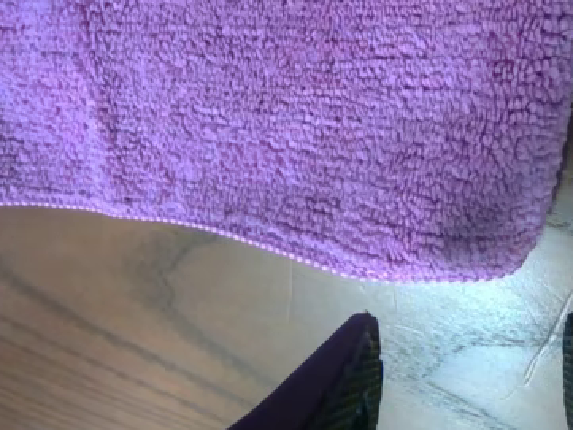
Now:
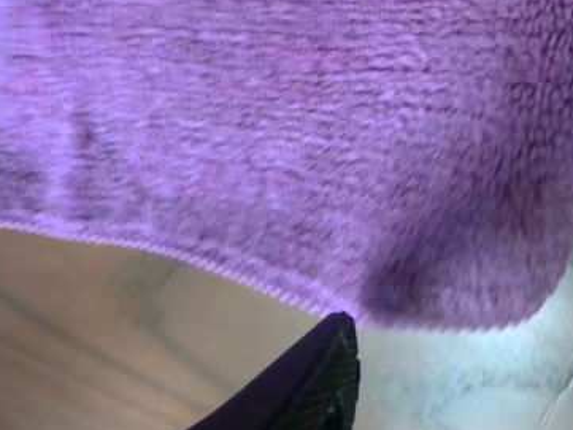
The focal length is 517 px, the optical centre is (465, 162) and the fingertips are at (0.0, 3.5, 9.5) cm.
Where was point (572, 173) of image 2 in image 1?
[545, 136]
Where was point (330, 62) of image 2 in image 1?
[339, 52]
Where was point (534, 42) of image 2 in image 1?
[512, 25]
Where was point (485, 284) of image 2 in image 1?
[474, 235]
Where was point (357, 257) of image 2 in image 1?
[363, 217]
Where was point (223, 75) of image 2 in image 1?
[242, 66]
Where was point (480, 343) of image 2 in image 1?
[469, 303]
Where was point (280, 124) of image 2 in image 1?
[294, 108]
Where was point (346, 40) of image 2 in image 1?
[354, 32]
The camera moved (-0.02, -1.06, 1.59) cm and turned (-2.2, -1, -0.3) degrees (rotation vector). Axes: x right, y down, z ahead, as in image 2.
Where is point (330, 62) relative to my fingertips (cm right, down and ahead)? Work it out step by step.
Match in image 1: (339, 52)
Lens distortion: small
With the camera's turn undone = (339, 52) rotated by (2.2, 1, 0.3) degrees = (348, 31)
Shift in y = 31 - 62 = -31 px
Pixels from centre = 31 - 162 = -131 px
Depth = (focal length · move down - pixels from centre · move ahead) / shift = (517 · (-1.06) - (-131) · 1.59) / (-31) = (-548.02 - (-208.29)) / (-31) = -339.73 / (-31) = 11.0 cm
Right of the camera = (x - centre x) · depth / focal length = (330 - 465) · 11.0 / 517 = -2.9 cm
Down from the camera = (y - centre y) · depth / focal length = (62 - 162) · 11.0 / 517 = -2.1 cm
Offset = (right, down, depth) - fingertips = (-2.9, -2.1, 11.0) - (0.0, 3.5, 9.5) = (-2.9, -5.6, 1.5) cm
Between the fingers? no
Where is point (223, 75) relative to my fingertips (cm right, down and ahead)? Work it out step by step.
Match in image 1: (242, 66)
Lens distortion: small
With the camera's turn undone = (242, 66) rotated by (2.2, 1, 0.3) degrees = (251, 45)
Shift in y = 45 - 75 = -30 px
Pixels from centre = 45 - 162 = -117 px
Depth = (focal length · move down - pixels from centre · move ahead) / shift = (517 · (-1.06) - (-117) · 1.59) / (-30) = (-548.02 - (-186.03)) / (-30) = -361.99 / (-30) = 12.1 cm
Right of the camera = (x - centre x) · depth / focal length = (223 - 465) · 12.1 / 517 = -5.7 cm
Down from the camera = (y - centre y) · depth / focal length = (75 - 162) · 12.1 / 517 = -2.0 cm
Offset = (right, down, depth) - fingertips = (-5.7, -2.0, 12.1) - (0.0, 3.5, 9.5) = (-5.7, -5.5, 2.6) cm
Between the fingers? no
